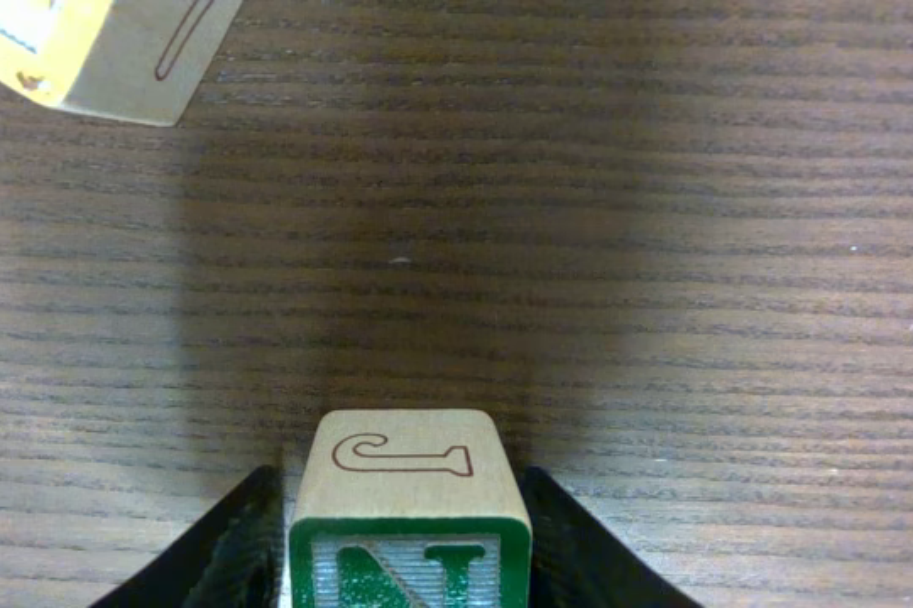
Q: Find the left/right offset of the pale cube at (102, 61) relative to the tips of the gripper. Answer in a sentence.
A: My estimate is 2.9 centimetres to the left.
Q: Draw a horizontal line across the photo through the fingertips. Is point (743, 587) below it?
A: Yes.
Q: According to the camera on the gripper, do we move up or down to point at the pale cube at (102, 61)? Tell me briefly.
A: In the picture, up.
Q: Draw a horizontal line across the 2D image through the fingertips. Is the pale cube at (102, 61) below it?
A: No.
